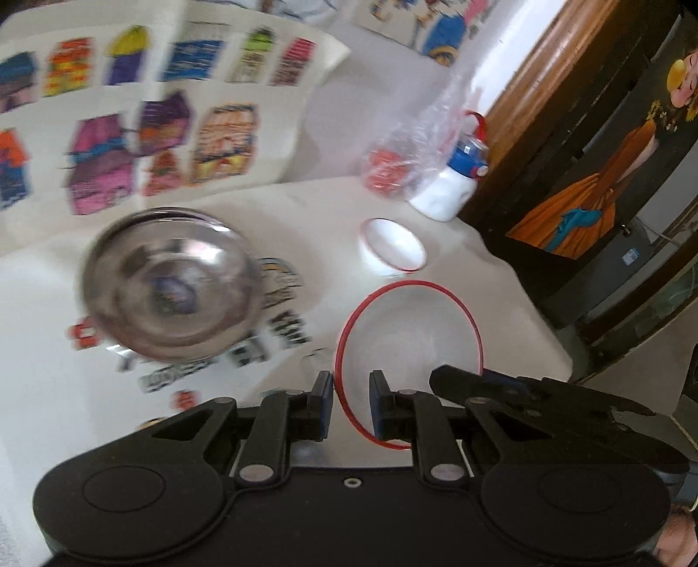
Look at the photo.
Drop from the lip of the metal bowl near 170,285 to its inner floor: 2.4 cm
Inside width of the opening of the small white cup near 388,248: 8.1 cm
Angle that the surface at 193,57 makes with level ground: 90 deg
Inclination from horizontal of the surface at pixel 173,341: 34 deg
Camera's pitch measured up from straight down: 46 deg
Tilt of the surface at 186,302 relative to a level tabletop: 3 deg
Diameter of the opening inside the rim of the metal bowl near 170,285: 14.9 cm
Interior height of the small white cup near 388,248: 2.6 cm
